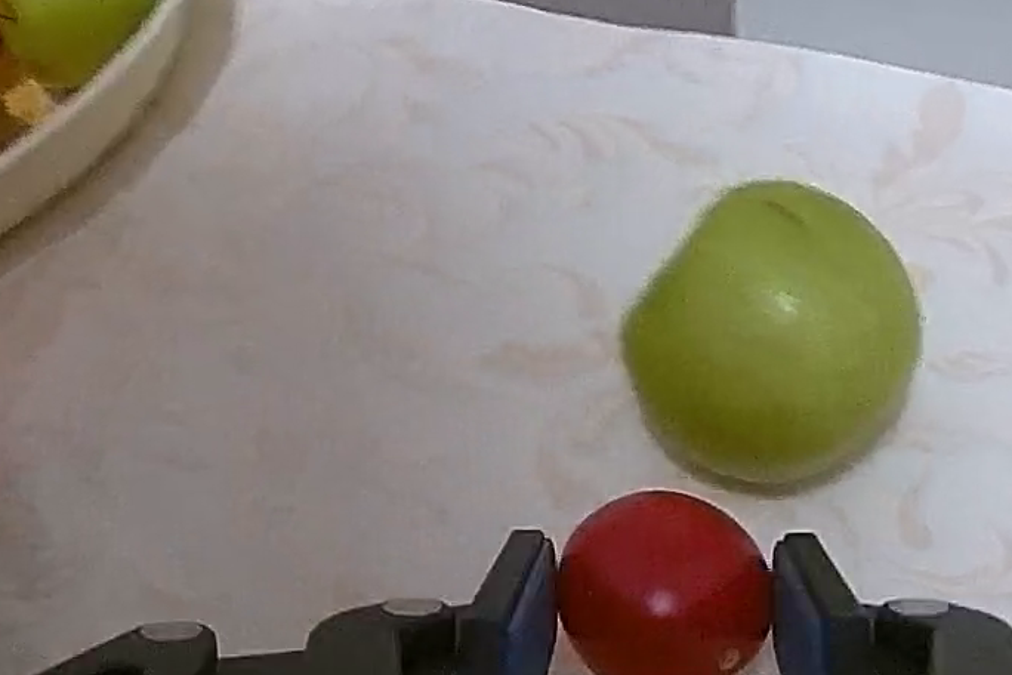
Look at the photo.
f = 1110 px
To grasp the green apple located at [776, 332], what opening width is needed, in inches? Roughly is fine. 2 in
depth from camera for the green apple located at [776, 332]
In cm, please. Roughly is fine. 18 cm
